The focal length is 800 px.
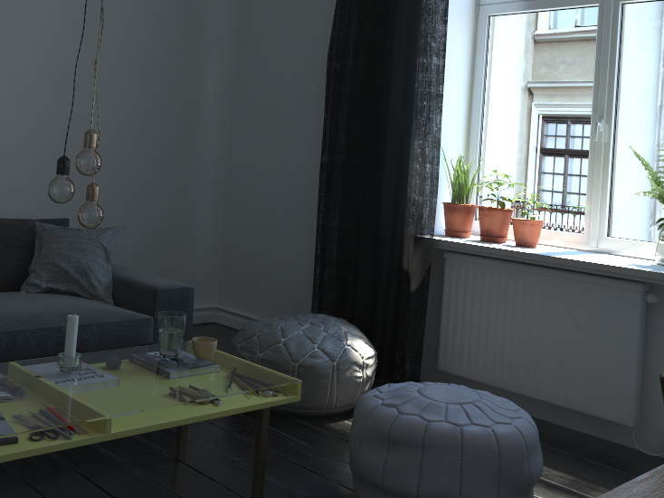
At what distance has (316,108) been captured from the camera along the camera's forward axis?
4692 millimetres

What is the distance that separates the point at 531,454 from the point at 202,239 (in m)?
3.09

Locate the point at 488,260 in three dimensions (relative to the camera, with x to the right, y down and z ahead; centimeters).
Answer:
(75, 5, 393)

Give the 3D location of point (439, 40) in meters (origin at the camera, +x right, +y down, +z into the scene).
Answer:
(0.54, -1.04, 3.91)

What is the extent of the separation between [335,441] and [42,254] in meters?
1.68

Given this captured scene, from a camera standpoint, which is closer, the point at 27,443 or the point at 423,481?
the point at 27,443

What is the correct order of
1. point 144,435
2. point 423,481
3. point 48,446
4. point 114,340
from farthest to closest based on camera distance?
point 114,340 → point 144,435 → point 423,481 → point 48,446

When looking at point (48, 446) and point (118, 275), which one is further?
point (118, 275)

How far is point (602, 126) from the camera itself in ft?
13.0

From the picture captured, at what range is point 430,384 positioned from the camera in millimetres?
2826

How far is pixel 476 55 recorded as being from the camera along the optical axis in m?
4.47

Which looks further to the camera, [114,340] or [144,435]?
[114,340]

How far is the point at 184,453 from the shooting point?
117 inches

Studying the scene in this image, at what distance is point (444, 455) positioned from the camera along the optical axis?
2451mm

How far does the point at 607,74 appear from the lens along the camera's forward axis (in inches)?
155

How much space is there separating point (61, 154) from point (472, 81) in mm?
2367

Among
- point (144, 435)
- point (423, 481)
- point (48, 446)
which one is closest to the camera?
point (48, 446)

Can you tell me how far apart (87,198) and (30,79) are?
2268 mm

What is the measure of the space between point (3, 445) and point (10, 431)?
8.78 metres

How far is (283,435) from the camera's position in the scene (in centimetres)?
333

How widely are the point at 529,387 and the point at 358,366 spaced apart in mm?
814

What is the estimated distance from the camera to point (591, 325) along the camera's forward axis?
3.60m

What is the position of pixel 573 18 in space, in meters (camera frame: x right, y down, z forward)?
(1.26, -1.19, 4.07)
